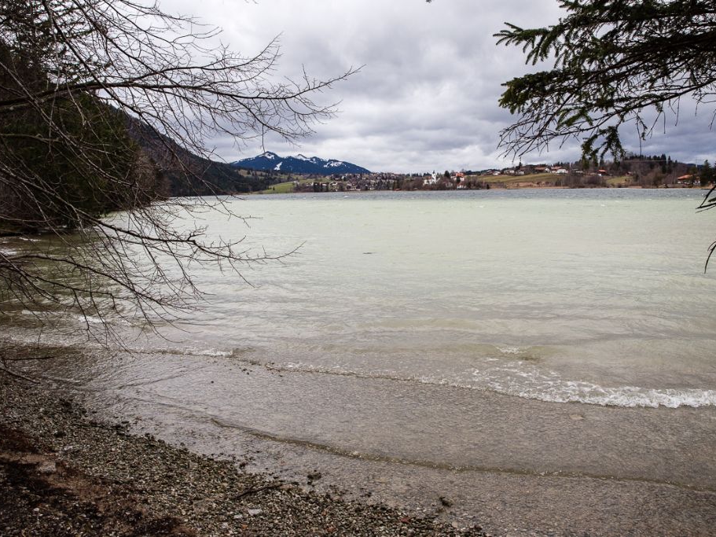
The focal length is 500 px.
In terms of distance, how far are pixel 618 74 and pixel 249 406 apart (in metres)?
5.51

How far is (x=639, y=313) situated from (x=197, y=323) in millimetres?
10127

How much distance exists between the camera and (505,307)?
12.4 metres

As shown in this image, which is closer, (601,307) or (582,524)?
(582,524)

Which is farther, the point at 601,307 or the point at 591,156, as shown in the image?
the point at 601,307

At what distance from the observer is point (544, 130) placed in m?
4.77

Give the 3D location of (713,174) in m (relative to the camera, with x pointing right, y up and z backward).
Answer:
(3.27, 0.87, -4.56)

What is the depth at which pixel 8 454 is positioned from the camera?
440cm

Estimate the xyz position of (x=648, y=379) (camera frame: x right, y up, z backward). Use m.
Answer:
(4.40, -1.68, -7.52)

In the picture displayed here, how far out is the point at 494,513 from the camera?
4.10 metres

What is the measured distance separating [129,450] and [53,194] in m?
2.73

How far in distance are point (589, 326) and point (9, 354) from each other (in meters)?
10.8

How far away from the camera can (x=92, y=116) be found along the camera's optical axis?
12.3ft

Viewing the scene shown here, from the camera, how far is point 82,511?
3.61 m

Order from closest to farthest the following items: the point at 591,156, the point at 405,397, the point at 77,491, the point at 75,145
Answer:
the point at 75,145, the point at 77,491, the point at 591,156, the point at 405,397

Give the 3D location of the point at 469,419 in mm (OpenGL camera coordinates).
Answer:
(1358, -1836, -6085)

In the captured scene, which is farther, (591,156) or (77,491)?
(591,156)

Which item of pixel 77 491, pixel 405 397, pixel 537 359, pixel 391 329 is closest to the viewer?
pixel 77 491

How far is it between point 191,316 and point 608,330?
9.16 meters

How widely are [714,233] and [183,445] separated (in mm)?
36111

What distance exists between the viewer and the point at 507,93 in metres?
4.67

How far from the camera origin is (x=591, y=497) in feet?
14.5

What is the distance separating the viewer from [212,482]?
444 centimetres
